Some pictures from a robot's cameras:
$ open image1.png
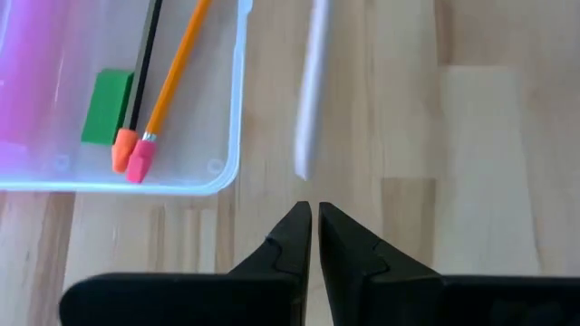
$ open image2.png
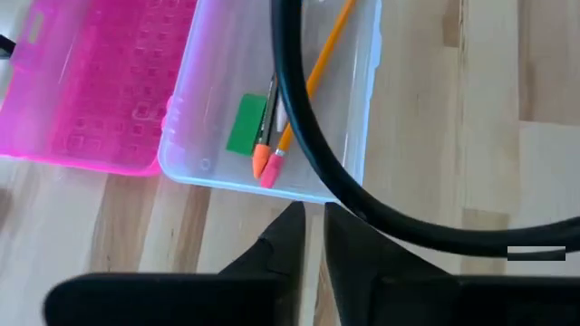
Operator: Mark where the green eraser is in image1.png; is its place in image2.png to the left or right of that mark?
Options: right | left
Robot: right
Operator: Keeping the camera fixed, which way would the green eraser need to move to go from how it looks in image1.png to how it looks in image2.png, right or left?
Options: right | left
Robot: right
